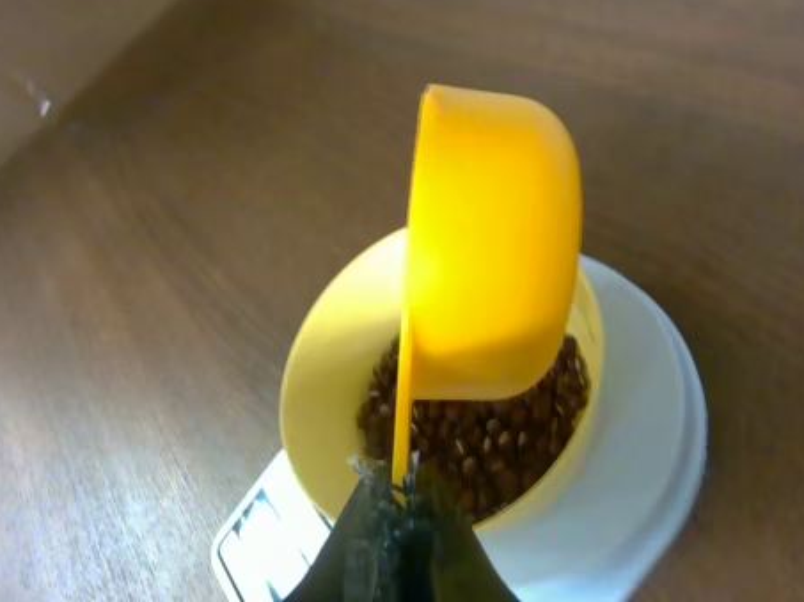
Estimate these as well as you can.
Question: Can you confirm the jaws are lined up with the bowl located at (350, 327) to within 0.9 inches? Return a boolean.
Answer: false

Question: Are you pointing at the yellow plastic scoop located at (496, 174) closely enough that the miss is under 1 inch? Return a boolean.
Answer: false

Question: How far forward, along the gripper's axis, is the bowl from the tips of the jaws? Tell me briefly.
Answer: Around 5.5 inches forward.

